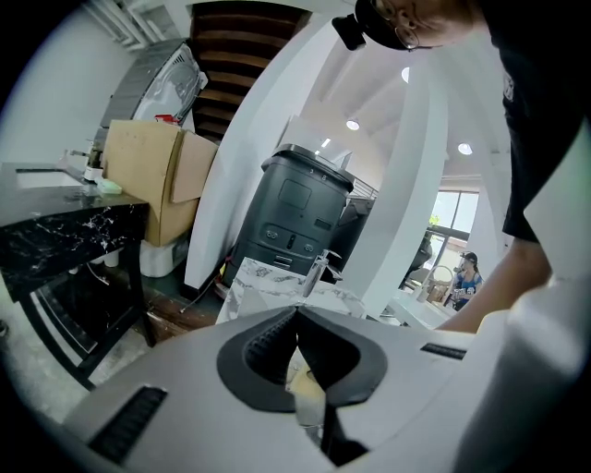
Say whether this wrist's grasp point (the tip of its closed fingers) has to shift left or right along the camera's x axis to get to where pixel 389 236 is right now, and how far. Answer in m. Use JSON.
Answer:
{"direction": "right", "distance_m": 0.414}

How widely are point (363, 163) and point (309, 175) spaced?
13.977 ft

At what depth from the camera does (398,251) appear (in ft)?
1.802

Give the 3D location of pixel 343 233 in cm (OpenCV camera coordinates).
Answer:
(40.4, -4.1, 112.7)

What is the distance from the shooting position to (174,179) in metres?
0.367

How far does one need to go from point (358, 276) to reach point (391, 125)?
578.9 centimetres

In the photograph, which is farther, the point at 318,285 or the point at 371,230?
the point at 371,230

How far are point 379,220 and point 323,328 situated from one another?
72.5cm

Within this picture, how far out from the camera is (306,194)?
73.2 cm

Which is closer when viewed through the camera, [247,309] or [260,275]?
[247,309]

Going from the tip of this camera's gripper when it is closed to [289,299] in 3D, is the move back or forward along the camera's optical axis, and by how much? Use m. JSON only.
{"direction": "forward", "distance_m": 0.284}

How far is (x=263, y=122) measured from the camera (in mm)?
683

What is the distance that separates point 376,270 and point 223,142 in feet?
2.993

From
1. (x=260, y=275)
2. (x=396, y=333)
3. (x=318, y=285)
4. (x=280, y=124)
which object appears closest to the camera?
(x=396, y=333)

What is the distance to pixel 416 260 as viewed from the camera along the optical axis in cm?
138.5

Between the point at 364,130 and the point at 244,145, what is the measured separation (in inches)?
191.69

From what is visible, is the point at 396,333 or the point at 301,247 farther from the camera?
the point at 301,247

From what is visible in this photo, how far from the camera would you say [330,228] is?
2.692ft

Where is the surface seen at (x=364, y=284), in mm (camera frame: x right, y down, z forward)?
(325, 218, 604)

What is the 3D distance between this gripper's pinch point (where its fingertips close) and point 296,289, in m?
0.371

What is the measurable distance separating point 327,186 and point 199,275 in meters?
0.874

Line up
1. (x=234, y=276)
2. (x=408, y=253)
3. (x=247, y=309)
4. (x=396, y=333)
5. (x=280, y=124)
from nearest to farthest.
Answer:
(x=396, y=333)
(x=247, y=309)
(x=408, y=253)
(x=234, y=276)
(x=280, y=124)

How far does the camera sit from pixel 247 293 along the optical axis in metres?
0.365

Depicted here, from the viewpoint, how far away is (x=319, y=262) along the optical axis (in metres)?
0.415

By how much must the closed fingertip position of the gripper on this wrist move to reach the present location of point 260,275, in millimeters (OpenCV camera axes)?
(-123, 71, 335)

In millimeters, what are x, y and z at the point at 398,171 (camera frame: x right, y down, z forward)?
(545, -355, 599)

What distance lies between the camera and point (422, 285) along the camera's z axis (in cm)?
83.7
